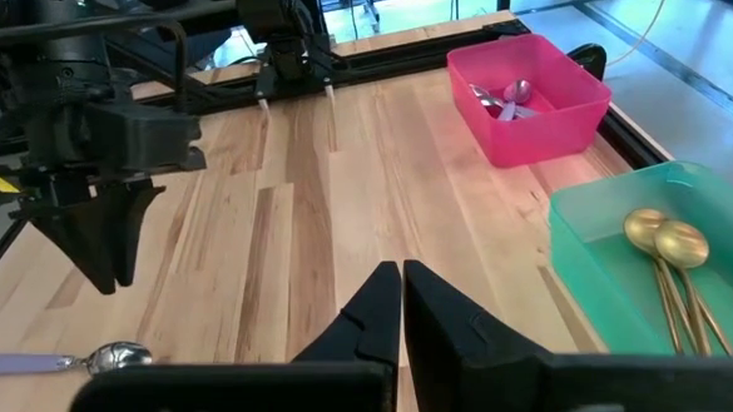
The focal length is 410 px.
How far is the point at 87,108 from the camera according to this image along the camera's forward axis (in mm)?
257

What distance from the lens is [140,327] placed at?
0.372m

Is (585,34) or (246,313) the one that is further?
(585,34)

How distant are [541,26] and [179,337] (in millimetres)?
3016

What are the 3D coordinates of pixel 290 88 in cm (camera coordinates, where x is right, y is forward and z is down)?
(-12.1, 64.3, -18.6)

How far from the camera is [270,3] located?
0.542 meters

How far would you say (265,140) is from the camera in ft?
1.892

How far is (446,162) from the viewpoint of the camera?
0.479m

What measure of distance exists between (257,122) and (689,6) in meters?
3.161

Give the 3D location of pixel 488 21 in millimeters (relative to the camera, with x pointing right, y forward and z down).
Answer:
(216, 725, -328)

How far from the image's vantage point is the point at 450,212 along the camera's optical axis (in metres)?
0.419

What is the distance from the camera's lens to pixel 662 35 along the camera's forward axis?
2.394m

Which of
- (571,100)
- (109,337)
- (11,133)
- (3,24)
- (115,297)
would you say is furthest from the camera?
(571,100)

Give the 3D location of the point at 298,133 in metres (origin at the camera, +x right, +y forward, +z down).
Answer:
(-0.096, 0.577, -0.103)

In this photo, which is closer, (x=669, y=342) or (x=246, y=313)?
(x=669, y=342)

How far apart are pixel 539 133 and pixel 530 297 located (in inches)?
6.93

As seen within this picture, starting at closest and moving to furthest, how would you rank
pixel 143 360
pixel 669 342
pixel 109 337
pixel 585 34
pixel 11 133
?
1. pixel 11 133
2. pixel 669 342
3. pixel 143 360
4. pixel 109 337
5. pixel 585 34

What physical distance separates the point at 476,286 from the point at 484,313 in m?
0.291

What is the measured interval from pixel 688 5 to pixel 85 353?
3.505m

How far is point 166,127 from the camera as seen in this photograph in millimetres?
255

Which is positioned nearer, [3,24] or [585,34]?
[3,24]

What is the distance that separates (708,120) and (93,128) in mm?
2283

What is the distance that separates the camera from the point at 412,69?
65.1 centimetres
